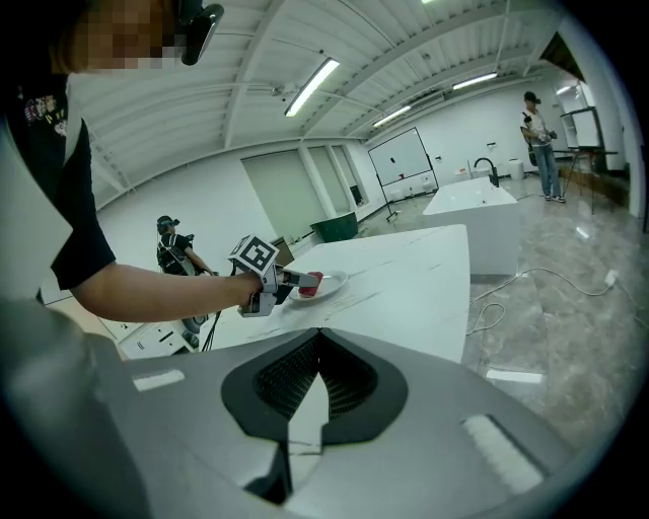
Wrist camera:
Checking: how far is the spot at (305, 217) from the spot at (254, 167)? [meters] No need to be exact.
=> About 1.62 m.
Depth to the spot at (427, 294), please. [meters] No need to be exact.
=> The depth is 0.22 m.
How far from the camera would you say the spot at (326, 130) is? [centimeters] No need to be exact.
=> Estimated at 368 cm.
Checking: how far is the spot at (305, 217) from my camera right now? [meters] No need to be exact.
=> The spot at (305, 217) sits about 3.63 m away.
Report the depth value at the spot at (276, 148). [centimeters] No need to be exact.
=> It's roughly 305 cm from the lens.
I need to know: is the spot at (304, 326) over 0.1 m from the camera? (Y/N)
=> Y.
